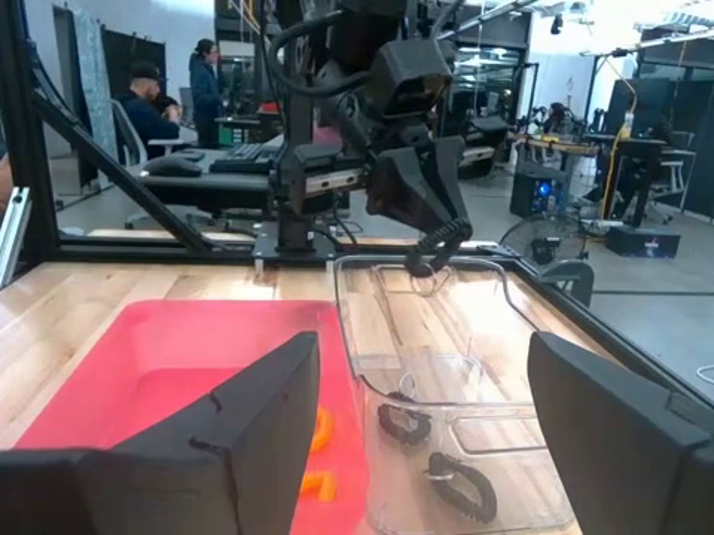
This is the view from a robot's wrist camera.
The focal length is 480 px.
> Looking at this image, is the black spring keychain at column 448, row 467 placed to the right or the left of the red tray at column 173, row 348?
Right
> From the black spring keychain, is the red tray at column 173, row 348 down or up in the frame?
Up
